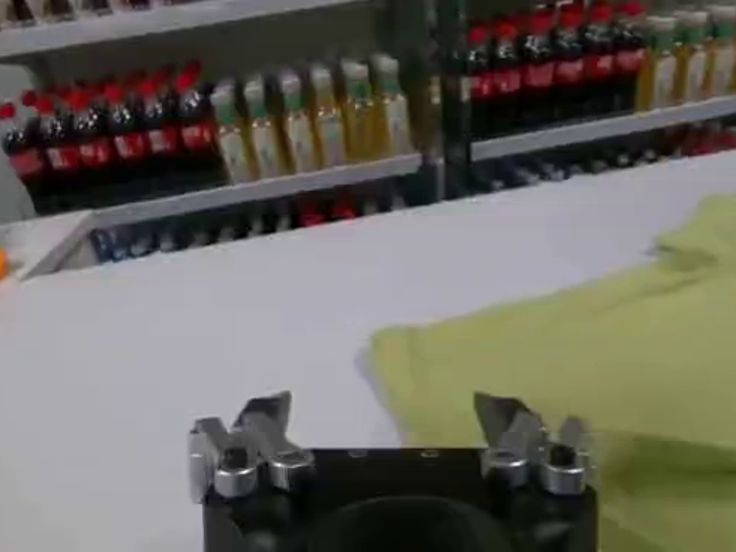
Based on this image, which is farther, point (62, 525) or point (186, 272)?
point (186, 272)

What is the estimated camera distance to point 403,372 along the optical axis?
1.129ft

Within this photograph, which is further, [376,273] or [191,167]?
[191,167]

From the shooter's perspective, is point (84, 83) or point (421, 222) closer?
point (421, 222)

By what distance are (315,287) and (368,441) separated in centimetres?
20.8

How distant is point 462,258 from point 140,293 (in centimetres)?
33.2

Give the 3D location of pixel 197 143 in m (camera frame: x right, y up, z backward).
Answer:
(-0.359, 0.278, -1.027)

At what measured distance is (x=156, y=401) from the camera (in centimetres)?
34.8

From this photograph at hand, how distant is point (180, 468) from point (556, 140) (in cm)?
109.3

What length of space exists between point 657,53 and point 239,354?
1175mm

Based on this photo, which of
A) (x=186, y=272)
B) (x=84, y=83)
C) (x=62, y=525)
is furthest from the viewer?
(x=84, y=83)

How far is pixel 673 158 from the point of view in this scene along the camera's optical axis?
127.6 cm

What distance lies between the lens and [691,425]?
0.273 m

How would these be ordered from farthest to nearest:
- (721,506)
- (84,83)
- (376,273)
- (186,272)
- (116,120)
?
1. (84,83)
2. (116,120)
3. (186,272)
4. (376,273)
5. (721,506)

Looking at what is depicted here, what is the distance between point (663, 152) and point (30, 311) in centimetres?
143.4

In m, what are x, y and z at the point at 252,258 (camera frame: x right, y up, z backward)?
(-0.129, 0.019, -0.550)

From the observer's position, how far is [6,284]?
0.577 meters

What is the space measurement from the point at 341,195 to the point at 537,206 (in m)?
0.729

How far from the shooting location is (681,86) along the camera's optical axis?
1150mm

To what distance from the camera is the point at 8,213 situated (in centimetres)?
124.5

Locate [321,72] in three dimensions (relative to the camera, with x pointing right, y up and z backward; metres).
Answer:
(-0.099, 0.429, -1.046)

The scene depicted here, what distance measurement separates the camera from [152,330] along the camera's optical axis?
0.437 m

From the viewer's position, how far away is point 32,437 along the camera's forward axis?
0.330m
